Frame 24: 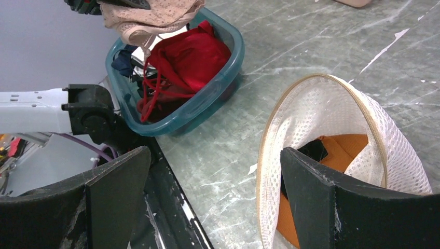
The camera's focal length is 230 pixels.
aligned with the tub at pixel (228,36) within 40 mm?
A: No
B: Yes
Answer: A: No
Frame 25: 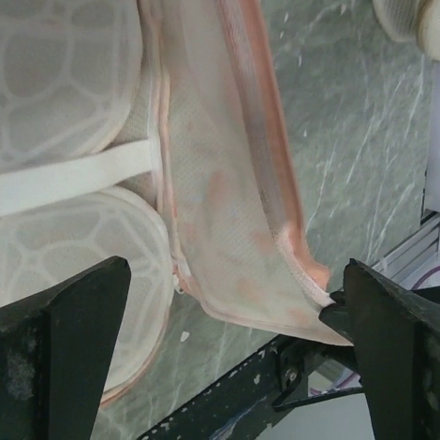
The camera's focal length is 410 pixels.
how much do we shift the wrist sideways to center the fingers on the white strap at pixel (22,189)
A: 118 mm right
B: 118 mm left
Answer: B: 118 mm left
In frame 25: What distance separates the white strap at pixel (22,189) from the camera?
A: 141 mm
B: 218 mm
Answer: B: 218 mm
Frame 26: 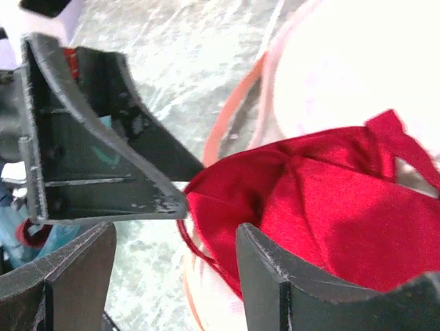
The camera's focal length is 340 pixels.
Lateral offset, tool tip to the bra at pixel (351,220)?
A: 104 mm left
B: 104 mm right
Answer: B: 104 mm right
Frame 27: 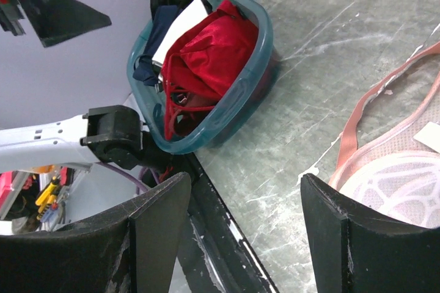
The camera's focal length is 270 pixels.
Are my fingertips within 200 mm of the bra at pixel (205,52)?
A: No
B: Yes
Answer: A: No
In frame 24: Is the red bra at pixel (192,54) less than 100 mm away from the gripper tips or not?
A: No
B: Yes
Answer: A: No
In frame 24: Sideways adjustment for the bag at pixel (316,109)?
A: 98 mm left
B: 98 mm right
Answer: B: 98 mm right
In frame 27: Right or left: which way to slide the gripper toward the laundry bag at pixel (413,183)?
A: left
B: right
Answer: B: right
